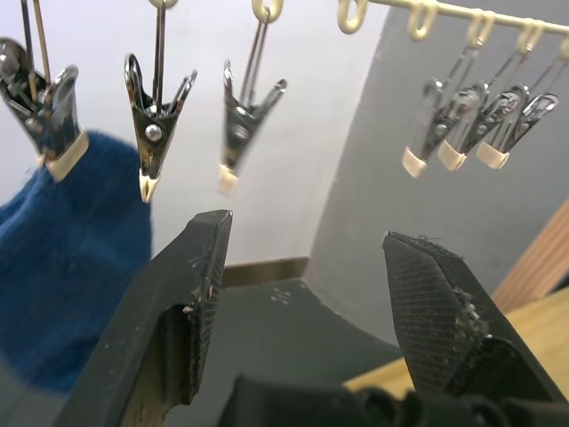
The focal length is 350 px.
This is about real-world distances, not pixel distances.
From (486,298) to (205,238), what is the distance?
0.060 metres

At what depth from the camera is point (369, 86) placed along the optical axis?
86.6 centimetres

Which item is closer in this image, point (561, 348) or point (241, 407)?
point (241, 407)

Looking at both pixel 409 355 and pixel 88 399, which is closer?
pixel 88 399

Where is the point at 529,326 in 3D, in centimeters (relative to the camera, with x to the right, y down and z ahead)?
(25.7, 11.9, 36.1)

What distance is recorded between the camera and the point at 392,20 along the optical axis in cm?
75.0

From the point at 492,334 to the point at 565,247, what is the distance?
19.24 inches

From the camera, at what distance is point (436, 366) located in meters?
0.072

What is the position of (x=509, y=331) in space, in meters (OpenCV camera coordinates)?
(0.041, 0.022, 0.063)

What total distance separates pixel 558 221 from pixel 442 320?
46.6 centimetres

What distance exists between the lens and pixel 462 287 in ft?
0.235

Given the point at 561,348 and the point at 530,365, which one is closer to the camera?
the point at 530,365

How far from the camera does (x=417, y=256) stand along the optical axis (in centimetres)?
8.5

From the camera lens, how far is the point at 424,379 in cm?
7.6

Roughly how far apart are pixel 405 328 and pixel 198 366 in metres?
0.050

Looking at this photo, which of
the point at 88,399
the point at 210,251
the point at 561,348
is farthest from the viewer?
the point at 561,348

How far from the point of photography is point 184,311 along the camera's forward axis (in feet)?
0.207

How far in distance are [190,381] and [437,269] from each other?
0.057m

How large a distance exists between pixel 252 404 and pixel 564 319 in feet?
1.487

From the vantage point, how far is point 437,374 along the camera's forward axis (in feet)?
0.235

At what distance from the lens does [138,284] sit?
0.067m

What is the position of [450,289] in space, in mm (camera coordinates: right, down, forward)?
(34, 16, 71)

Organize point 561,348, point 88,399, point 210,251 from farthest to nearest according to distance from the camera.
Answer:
point 561,348 > point 210,251 > point 88,399
